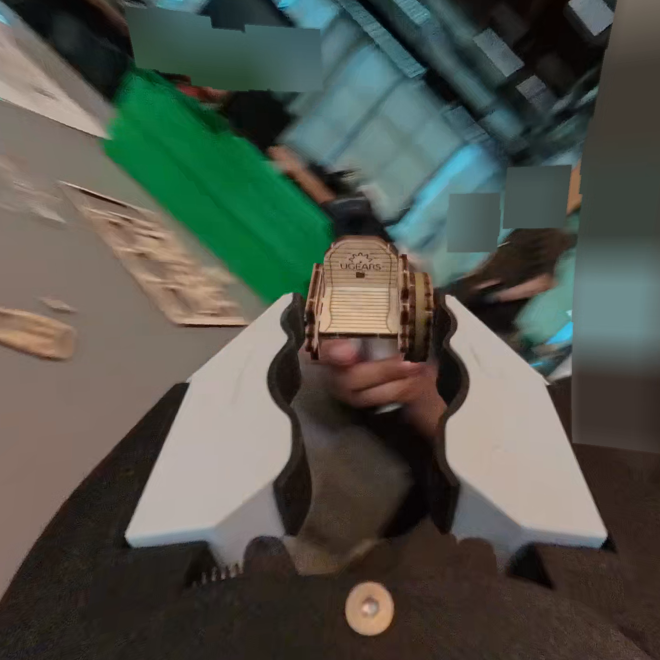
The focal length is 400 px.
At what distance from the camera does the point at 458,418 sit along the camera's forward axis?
0.080 metres

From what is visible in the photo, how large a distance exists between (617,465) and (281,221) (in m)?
0.431

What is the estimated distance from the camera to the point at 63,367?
0.226 m

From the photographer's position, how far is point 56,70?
60.0cm

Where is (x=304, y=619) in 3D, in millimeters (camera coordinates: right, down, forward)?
(-2, 35, 49)

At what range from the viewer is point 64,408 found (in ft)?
0.682

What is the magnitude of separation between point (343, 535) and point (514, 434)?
0.779ft

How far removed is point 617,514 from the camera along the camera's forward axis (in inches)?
2.35

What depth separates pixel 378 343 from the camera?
0.293 m

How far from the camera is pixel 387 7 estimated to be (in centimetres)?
460.2

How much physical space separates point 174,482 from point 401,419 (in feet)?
1.117

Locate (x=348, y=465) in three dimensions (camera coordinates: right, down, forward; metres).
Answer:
(0.020, 0.117, 0.344)

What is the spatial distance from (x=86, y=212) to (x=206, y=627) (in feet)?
1.249

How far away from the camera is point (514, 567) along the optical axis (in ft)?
0.204

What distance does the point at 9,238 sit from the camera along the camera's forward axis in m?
0.274

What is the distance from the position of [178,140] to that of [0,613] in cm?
48.7

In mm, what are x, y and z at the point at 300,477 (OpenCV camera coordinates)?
(-4, 27, 74)
